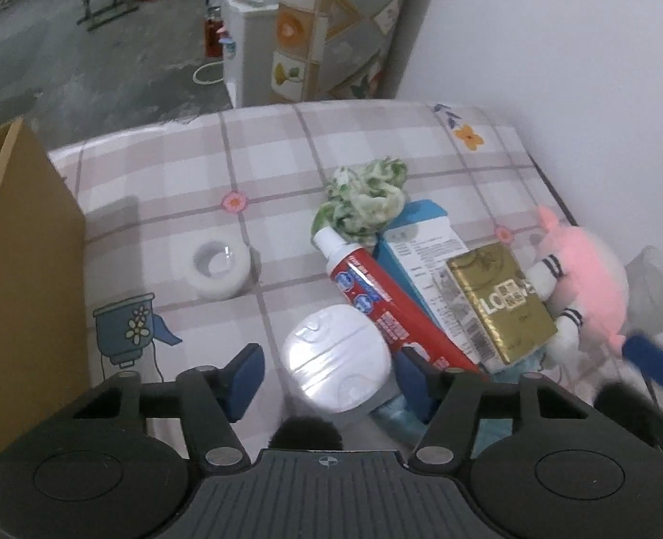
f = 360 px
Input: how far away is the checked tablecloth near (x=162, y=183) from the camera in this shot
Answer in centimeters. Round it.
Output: 26 cm
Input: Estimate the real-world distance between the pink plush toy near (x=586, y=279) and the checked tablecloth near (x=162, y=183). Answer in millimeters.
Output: 329 mm
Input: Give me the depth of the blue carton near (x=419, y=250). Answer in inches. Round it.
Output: 9 in
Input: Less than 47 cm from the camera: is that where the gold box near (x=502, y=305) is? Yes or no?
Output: Yes
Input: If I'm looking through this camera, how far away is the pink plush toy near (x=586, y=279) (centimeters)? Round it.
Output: 20 cm
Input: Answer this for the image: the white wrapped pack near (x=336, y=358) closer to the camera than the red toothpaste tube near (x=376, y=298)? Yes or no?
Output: Yes
